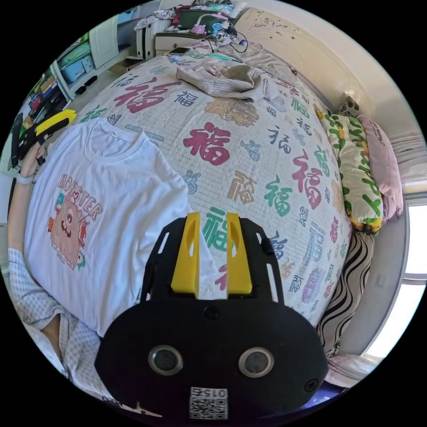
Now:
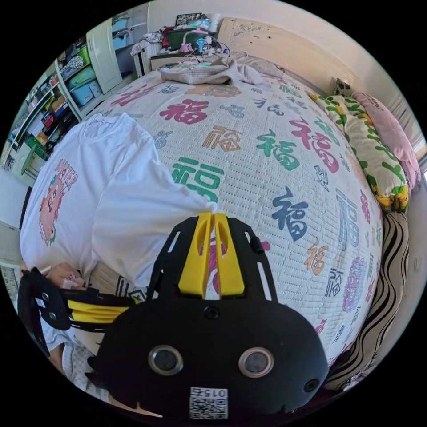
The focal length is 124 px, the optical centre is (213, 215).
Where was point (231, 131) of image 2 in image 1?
[249, 180]
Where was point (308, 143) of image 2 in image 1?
[302, 185]
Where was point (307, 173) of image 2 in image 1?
[293, 216]
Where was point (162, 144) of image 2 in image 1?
[193, 189]
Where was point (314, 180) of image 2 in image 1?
[296, 221]
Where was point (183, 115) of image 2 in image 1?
[207, 149]
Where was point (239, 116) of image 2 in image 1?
[255, 158]
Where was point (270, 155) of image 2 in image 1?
[272, 204]
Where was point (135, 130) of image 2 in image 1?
[162, 165]
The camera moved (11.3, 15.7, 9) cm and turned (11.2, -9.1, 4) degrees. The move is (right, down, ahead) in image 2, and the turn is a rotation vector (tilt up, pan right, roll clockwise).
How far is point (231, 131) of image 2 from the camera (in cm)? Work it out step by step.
Same point in image 1: (249, 180)
Lens distortion: too large to triangulate
Depth ≈ 26.2 cm
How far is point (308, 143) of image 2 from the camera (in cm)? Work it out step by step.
Same point in image 1: (302, 185)
Lens distortion: too large to triangulate
Depth ≈ 28.9 cm
